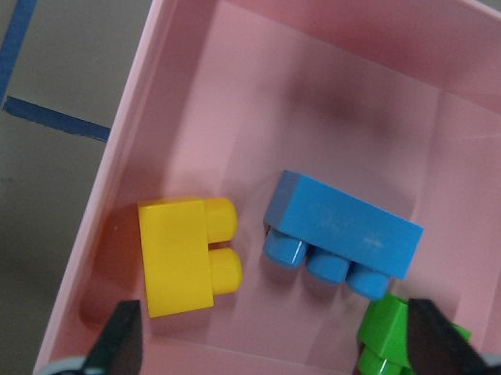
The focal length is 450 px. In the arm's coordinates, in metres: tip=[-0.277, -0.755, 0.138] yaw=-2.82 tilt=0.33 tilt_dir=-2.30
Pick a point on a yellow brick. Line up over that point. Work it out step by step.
Yellow brick: pixel (180, 260)
Spot straight below the gripper: (211, 250)
Gap right in the picture ≈ -0.020 m
Gap up in the picture ≈ -0.004 m
Picture right, in the arm's axes = (cos(yaw), sin(yaw)) = (cos(-2.82), sin(-2.82)) = (-0.949, -0.316)
Picture up, in the arm's axes = (-sin(yaw), cos(yaw)) = (0.316, -0.949)
Move = gap right · picture right + gap up · picture up = -0.020 · (-0.949, -0.316) + (-0.004) · (0.316, -0.949) = (0.018, 0.010) m
New position = tip + move = (-0.277, -0.755) + (0.018, 0.010) = (-0.259, -0.745) m
Distance to move = √(0.018² + 0.010²) = 0.021 m
Already lined up (within 0.02 m)? 0.021 ≥ 0.02, so no
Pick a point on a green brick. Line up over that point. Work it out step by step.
Green brick: pixel (395, 331)
Spot straight below the gripper: (211, 250)
Gap right in the picture ≈ 0.120 m
Gap up in the picture ≈ -0.060 m
Picture right, in the arm's axes = (cos(yaw), sin(yaw)) = (cos(-2.82), sin(-2.82)) = (-0.949, -0.316)
Picture up, in the arm's axes = (-sin(yaw), cos(yaw)) = (0.316, -0.949)
Move = gap right · picture right + gap up · picture up = 0.120 · (-0.949, -0.316) + (-0.060) · (0.316, -0.949) = (-0.133, 0.019) m
New position = tip + move = (-0.277, -0.755) + (-0.133, 0.019) = (-0.410, -0.736) m
Distance to move = √((-0.133)² + 0.019²) = 0.134 m
Already lined up (within 0.02 m)? 0.134 ≥ 0.02, so no
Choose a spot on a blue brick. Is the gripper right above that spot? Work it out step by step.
Blue brick: pixel (346, 235)
Spot straight below the gripper: (211, 250)
Gap right in the picture ≈ 0.085 m
Gap up in the picture ≈ 0.005 m
Picture right, in the arm's axes = (cos(yaw), sin(yaw)) = (cos(-2.82), sin(-2.82)) = (-0.949, -0.316)
Picture up, in the arm's axes = (-sin(yaw), cos(yaw)) = (0.316, -0.949)
Move = gap right · picture right + gap up · picture up = 0.085 · (-0.949, -0.316) + 0.005 · (0.316, -0.949) = (-0.079, -0.032) m
New position = tip + move = (-0.277, -0.755) + (-0.079, -0.032) = (-0.356, -0.787) m
Distance to move = √((-0.079)² + (-0.032)²) = 0.085 m
Lined up (within 0.02 m)? 0.085 ≥ 0.02, so no
